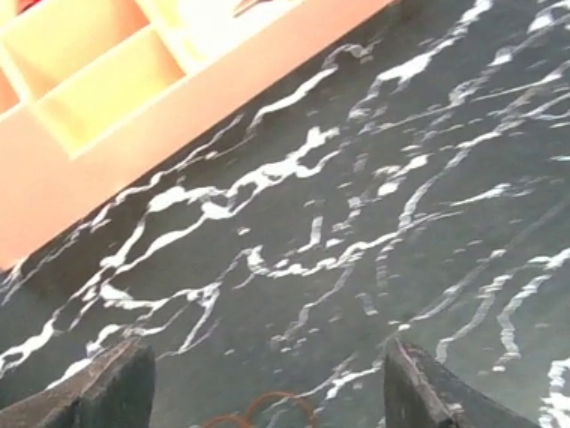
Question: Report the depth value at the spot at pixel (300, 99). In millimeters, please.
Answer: Roughly 403 mm.

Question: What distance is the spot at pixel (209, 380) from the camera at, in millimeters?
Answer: I'd estimate 322 mm.

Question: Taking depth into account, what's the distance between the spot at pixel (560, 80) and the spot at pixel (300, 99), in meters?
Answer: Approximately 0.148 m.

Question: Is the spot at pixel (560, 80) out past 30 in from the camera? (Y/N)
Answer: N.

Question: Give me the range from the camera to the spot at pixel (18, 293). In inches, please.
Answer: About 15.1 in from the camera.

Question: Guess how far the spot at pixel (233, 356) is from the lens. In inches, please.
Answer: The depth is 12.8 in.

